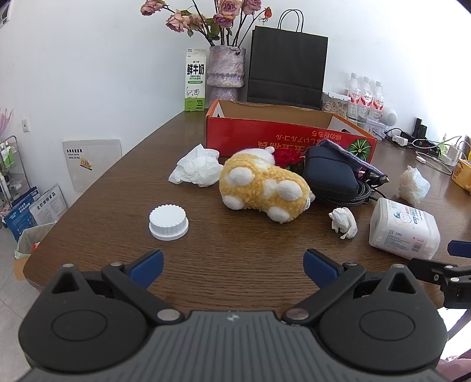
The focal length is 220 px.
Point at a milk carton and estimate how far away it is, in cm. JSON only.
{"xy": [195, 78], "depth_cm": 69.1}
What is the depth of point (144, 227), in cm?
22.3
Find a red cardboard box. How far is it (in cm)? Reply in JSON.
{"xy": [236, 126], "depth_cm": 35.4}
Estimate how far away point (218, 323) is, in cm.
5.5
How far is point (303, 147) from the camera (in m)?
0.373
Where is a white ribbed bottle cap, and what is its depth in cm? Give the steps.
Location: (167, 219)
Opposite edges: (149, 222), (188, 222)
Size in pixels = 188 − 149 = 39 px
Actual size ≈ 3.9 cm
Depth = focal length × actual size / size in pixels = 220 × 3.9 / 39 = 22.0 cm
